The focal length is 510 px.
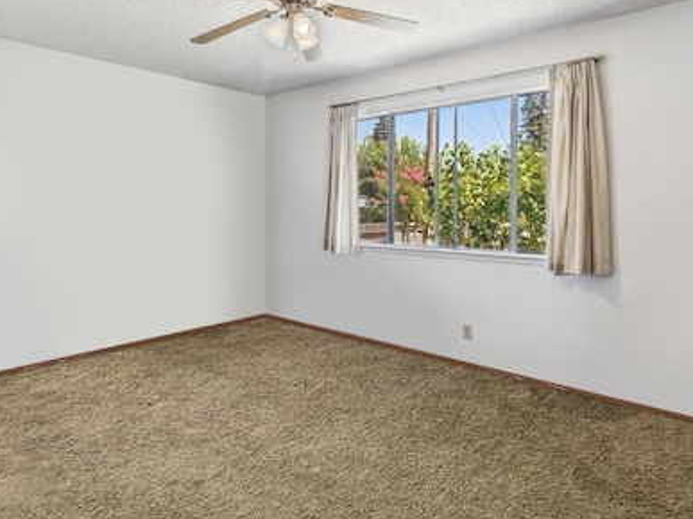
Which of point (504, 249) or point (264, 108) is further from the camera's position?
point (264, 108)

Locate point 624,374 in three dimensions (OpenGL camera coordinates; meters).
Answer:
(1.80, -0.73, -3.41)

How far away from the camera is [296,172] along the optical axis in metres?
5.43

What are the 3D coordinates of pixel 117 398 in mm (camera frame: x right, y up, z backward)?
(-1555, -926, -3500)

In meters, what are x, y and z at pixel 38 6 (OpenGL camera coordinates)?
(-1.96, 1.61, -3.05)

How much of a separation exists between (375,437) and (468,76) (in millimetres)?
2800

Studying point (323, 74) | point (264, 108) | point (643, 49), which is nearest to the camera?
point (643, 49)

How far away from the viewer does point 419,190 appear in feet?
15.1

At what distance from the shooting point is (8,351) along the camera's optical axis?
12.9 feet

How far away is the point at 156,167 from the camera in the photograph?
479 centimetres

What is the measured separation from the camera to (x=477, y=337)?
13.5 ft

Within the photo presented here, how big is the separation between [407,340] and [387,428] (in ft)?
5.19

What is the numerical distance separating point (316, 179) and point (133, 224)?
183 centimetres

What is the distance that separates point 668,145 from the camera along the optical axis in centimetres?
312

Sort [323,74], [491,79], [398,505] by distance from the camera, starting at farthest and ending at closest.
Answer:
[323,74] > [491,79] > [398,505]

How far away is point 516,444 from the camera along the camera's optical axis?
2.86 metres

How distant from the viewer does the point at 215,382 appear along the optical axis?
381 centimetres

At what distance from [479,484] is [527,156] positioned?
247 centimetres

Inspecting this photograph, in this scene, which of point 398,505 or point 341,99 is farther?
point 341,99

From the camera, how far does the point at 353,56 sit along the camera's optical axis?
13.5ft

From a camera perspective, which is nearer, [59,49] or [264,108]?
[59,49]

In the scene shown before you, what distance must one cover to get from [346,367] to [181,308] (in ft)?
6.42

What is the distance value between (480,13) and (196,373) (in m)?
3.32
